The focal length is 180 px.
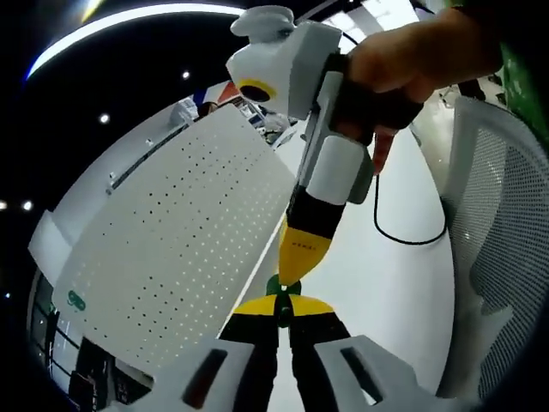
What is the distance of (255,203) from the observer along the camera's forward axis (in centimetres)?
48.3

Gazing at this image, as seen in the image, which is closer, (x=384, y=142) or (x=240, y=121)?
(x=384, y=142)

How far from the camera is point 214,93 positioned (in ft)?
10.917

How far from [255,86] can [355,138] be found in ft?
0.237

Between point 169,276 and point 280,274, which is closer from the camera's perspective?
point 280,274

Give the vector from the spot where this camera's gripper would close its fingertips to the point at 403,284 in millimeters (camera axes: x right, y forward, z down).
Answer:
(173, 66, 51)

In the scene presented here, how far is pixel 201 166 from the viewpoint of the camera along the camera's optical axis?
15.37 inches

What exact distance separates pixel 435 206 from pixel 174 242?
0.491 meters

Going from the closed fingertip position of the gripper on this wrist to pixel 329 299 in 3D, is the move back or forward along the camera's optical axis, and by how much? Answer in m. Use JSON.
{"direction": "forward", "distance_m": 0.133}

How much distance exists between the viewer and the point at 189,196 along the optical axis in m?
0.358

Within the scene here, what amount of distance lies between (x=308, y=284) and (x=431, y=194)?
28.4 cm

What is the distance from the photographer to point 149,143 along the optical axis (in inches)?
70.62

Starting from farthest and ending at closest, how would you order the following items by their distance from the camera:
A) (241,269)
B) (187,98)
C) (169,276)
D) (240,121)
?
1. (187,98)
2. (240,121)
3. (241,269)
4. (169,276)

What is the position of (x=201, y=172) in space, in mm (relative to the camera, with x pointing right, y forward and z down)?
(-182, 387, -88)

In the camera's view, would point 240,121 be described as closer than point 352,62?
No

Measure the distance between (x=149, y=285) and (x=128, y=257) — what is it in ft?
0.220

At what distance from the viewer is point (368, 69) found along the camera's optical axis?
64 mm

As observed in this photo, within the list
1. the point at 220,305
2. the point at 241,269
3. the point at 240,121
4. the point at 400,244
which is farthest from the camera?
the point at 240,121

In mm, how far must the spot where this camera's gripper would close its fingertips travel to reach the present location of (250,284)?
324

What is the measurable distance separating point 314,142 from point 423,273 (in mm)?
236

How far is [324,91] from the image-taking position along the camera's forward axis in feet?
0.247

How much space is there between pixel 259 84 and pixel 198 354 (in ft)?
0.465

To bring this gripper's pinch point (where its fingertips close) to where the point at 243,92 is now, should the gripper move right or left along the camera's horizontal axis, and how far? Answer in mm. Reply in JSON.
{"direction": "left", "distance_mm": 23}

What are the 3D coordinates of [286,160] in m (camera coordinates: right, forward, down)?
(0.038, 0.998, -0.277)

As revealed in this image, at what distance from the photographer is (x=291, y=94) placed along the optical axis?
101 mm

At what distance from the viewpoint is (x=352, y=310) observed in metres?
0.217

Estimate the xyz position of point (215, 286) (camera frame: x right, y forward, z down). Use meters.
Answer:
(-0.141, 0.358, 0.168)
